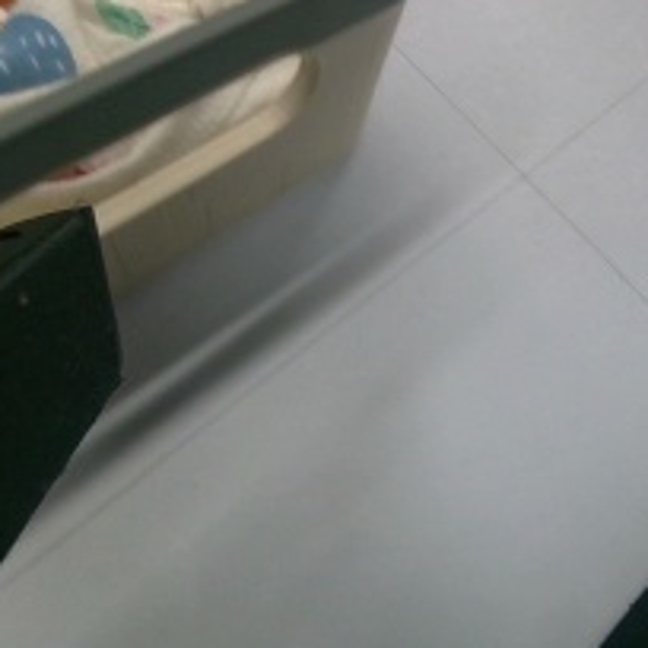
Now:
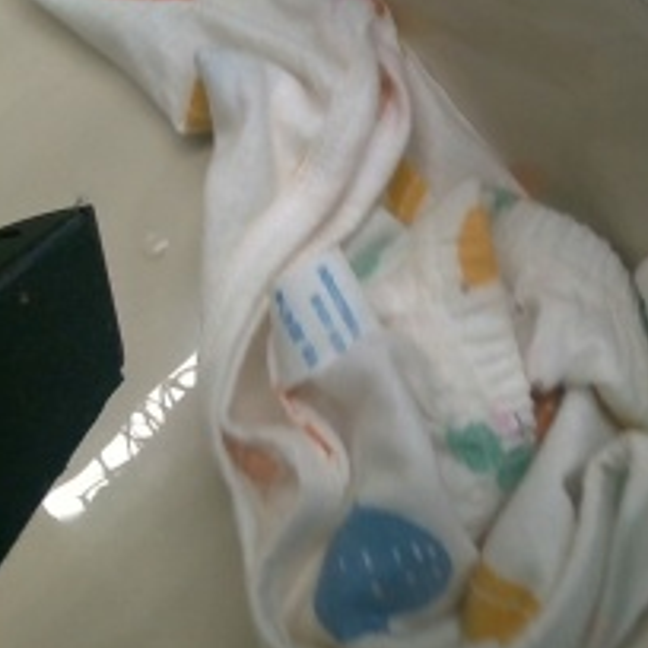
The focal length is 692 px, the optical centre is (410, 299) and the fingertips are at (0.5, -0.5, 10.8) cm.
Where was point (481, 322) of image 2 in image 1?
out of view
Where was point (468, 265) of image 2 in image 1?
out of view
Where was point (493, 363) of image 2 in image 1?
out of view
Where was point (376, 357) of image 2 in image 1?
out of view
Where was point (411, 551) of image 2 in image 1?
[35, 38]
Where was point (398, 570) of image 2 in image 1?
[24, 52]
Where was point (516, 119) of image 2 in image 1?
out of view
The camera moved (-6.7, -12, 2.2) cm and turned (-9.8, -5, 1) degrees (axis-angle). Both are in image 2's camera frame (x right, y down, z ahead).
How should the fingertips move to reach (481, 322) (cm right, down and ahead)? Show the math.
In image 1: out of view, so can't triangulate
Estimated depth: about 14.3 cm
Right of the camera = (x - centre x) * depth / focal length = (481 - 410) * 14.3 / 692 = 1.5 cm
Down from the camera = (y - centre y) * depth / focal length = (322 - 299) * 14.3 / 692 = 0.5 cm
From the fingertips = (right, down, depth) - fingertips = (1.5, 0.5, 14.3) - (0.5, -0.5, 10.8) = (1.0, 1.0, 3.5) cm
Would closing now pinch that exact spot? no
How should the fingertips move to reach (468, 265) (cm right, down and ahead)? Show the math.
In image 1: out of view, so can't triangulate
Estimated depth: about 14.6 cm
Right of the camera = (x - centre x) * depth / focal length = (468 - 410) * 14.6 / 692 = 1.2 cm
Down from the camera = (y - centre y) * depth / focal length = (265 - 299) * 14.6 / 692 = -0.7 cm
From the fingertips = (right, down, depth) - fingertips = (1.2, -0.7, 14.6) - (0.5, -0.5, 10.8) = (0.7, -0.2, 3.8) cm
Would closing now pinch that exact spot? no
